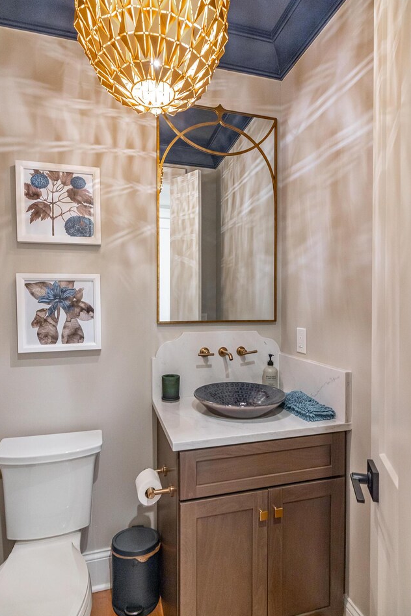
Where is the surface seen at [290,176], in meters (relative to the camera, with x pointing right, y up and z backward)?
(0.45, 0.70, -1.95)

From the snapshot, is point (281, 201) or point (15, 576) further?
point (281, 201)

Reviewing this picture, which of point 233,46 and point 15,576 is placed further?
point 233,46

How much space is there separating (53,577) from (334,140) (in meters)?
2.03

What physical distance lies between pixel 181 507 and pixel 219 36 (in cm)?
149

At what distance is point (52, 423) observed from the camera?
174 cm

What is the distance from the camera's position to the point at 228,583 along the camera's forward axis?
137 centimetres

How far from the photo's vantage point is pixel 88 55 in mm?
986

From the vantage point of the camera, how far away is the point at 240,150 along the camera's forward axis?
200 cm

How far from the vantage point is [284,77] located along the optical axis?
2.01m

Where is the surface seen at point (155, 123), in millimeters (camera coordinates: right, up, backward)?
(-253, 939, -1857)

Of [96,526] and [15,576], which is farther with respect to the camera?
[96,526]

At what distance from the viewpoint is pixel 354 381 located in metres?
1.47

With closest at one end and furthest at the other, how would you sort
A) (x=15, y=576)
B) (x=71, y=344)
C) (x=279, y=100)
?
(x=15, y=576), (x=71, y=344), (x=279, y=100)

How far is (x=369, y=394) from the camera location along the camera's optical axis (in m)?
1.39

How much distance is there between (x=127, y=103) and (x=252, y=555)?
64.1 inches

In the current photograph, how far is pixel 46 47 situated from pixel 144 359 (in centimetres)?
155

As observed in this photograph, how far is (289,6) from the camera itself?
165 centimetres

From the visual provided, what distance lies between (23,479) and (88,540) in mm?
551

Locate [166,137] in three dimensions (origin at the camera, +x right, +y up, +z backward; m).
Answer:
(-0.20, 0.87, -1.87)

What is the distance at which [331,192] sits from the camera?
161 cm

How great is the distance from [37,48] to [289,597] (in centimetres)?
262

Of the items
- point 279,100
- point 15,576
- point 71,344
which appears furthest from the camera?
point 279,100
